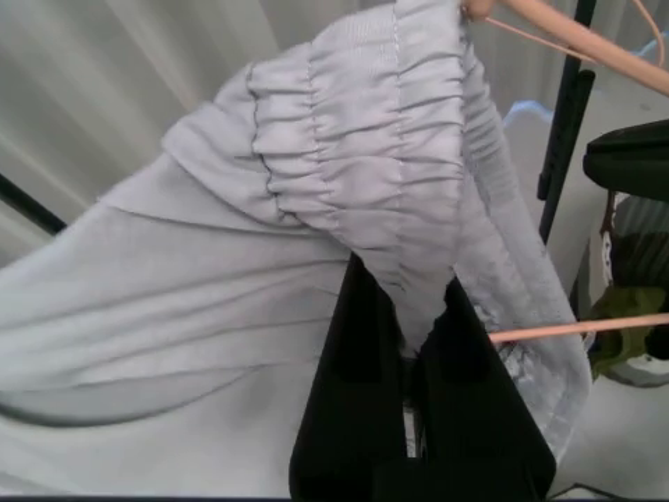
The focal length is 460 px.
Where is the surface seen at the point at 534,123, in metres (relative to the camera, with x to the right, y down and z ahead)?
(0.691, -0.440, 1.518)

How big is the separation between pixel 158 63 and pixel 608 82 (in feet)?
4.740

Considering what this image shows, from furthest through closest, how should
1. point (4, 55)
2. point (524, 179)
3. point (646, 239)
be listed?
point (524, 179) > point (646, 239) > point (4, 55)

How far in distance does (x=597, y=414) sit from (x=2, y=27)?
153.4cm

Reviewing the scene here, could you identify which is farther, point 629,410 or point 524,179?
point 524,179

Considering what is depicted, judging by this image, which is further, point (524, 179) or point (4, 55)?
point (524, 179)

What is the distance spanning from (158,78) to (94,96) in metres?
0.148

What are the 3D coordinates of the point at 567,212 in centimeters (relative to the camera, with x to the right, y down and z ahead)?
(70.9, -11.6, 133.0)

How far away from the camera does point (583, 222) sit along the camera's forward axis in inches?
51.16

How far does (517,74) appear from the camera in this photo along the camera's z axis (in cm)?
142.1

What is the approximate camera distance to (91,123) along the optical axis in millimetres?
1106

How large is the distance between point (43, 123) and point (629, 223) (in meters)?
1.403

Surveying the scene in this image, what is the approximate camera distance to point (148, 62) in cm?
102.9

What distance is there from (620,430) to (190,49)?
1.337 meters

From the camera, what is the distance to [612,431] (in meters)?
1.032

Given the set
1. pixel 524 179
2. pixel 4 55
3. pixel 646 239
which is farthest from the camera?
pixel 524 179

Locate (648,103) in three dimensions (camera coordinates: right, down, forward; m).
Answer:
(1.050, -0.492, 1.445)

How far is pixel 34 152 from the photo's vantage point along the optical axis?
108.7 centimetres

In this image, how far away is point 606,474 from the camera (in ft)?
3.265

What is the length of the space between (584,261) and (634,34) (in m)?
0.937

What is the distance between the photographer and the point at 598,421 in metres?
1.048

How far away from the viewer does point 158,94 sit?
1.100 m
